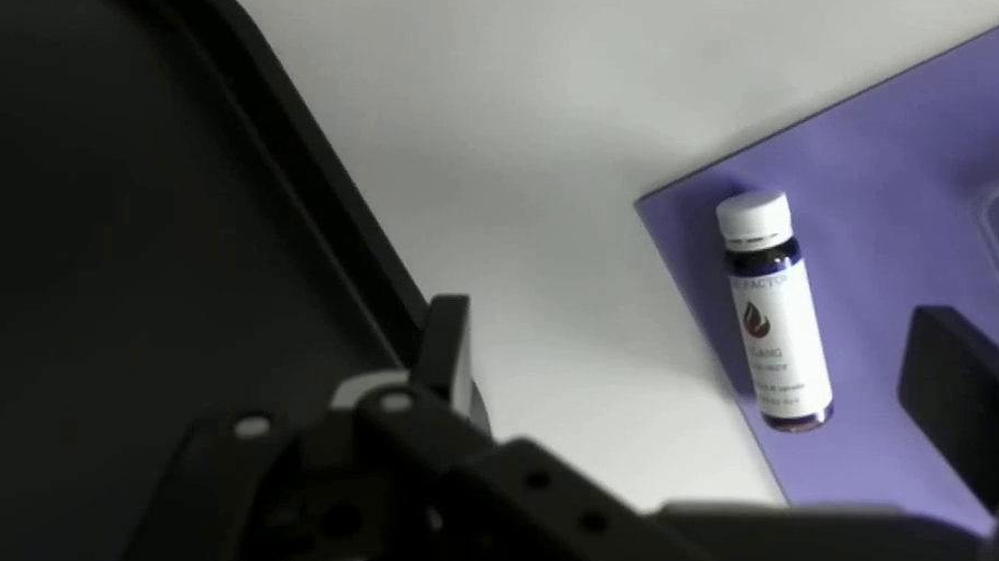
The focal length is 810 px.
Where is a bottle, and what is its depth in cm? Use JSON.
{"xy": [780, 321], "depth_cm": 24.8}
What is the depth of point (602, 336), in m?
0.286
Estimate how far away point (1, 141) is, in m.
0.200
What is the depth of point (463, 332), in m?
0.141
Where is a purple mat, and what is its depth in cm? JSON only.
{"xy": [889, 169], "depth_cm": 25.4}
